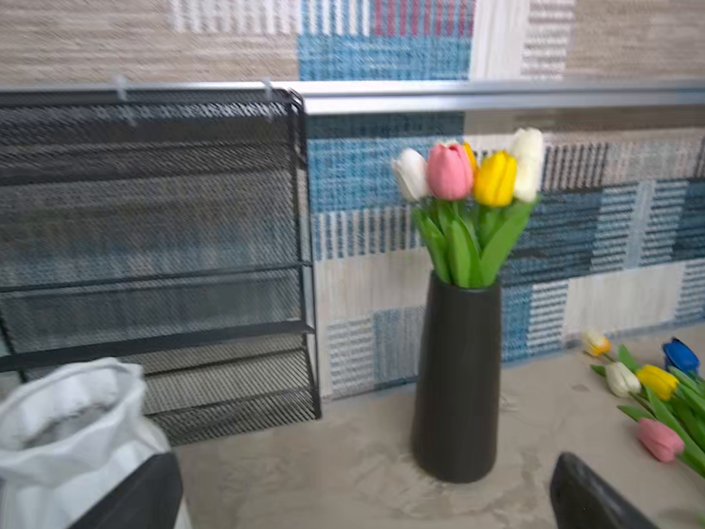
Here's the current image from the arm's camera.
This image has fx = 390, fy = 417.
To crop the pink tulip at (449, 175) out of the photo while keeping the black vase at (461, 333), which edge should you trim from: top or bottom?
Top
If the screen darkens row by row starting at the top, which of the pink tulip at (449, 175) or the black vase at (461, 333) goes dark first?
The pink tulip
